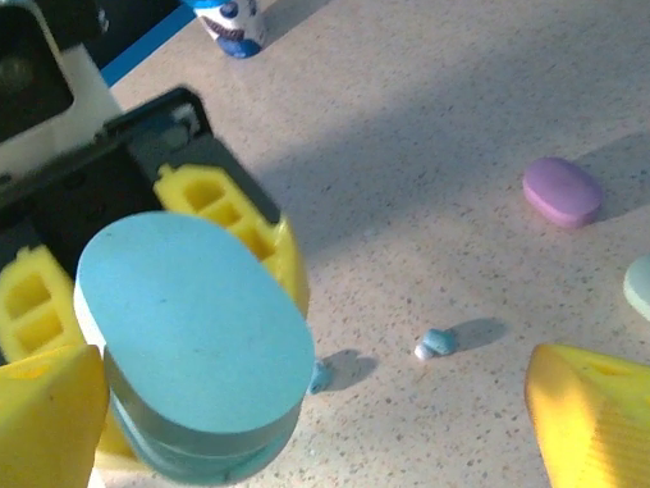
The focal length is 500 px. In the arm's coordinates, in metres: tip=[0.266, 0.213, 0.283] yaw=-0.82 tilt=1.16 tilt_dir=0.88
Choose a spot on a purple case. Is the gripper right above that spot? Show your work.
Purple case: at (562, 191)
Going straight down, the gripper lands: below the picture
Offset right in the picture ≈ 0.120 m
Offset up in the picture ≈ 0.199 m
Picture right, in the arm's axes = (cos(yaw), sin(yaw)) = (cos(-0.82), sin(-0.82)) = (0.682, -0.731)
Picture up, in the arm's axes = (-sin(yaw), cos(yaw)) = (0.731, 0.682)
Move = offset right × picture right + offset up × picture up = 0.120 × (0.682, -0.731) + 0.199 × (0.731, 0.682) = (0.227, 0.048) m
Target = tip + move = (0.266, 0.213) + (0.227, 0.048) = (0.493, 0.261) m
Length of the move = √(0.227² + 0.048²) = 0.232 m
Lined up (within 0.02 m)? 0.232 ≥ 0.02, so no
